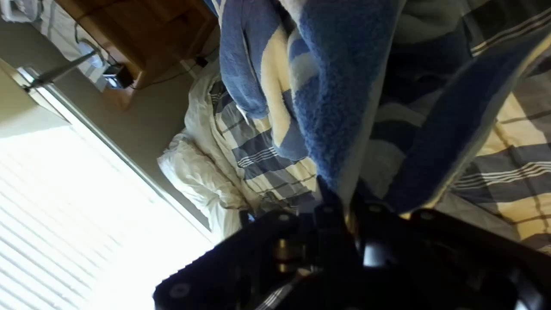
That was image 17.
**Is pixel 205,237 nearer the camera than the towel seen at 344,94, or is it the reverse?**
The towel seen at 344,94

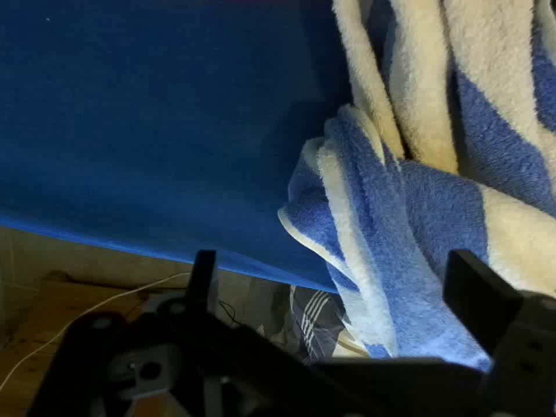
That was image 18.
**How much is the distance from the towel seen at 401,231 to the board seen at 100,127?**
28.5 centimeters

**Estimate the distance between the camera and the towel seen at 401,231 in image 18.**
25.7 centimeters

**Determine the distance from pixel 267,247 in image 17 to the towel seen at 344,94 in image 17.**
8.0 centimeters

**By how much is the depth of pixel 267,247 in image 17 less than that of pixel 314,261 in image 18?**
33.5 centimeters

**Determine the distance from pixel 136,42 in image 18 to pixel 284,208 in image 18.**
19.2 centimeters

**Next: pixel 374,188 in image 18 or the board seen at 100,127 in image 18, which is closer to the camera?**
Pixel 374,188 in image 18

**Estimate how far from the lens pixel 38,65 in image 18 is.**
36.3 centimeters

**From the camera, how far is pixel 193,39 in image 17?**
167.7 centimeters

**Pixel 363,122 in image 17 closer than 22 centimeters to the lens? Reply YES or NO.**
YES

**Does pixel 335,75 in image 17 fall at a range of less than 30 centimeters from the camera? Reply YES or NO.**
YES

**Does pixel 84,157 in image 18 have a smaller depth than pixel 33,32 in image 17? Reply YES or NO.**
YES

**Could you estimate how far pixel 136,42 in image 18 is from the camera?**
35.4 centimeters

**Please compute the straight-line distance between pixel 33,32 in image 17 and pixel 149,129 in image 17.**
66.3 centimeters

